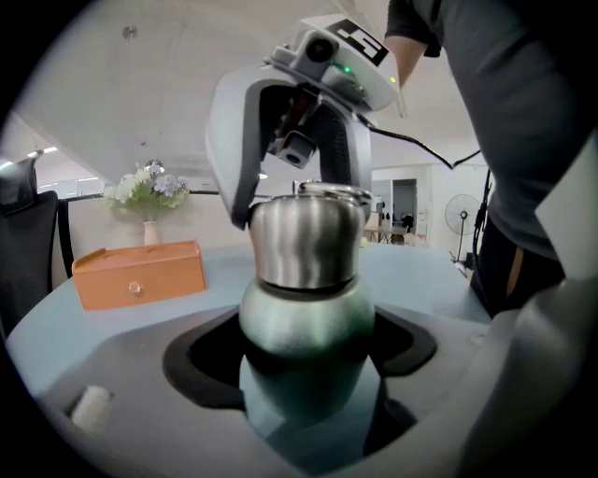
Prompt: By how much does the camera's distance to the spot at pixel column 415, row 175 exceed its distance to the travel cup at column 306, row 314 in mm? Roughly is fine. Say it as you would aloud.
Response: Three thousand twenty-seven millimetres.

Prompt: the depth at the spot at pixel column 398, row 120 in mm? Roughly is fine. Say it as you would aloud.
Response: Two thousand one hundred eighty-five millimetres.

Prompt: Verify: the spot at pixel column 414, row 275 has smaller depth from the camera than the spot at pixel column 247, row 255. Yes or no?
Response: Yes.

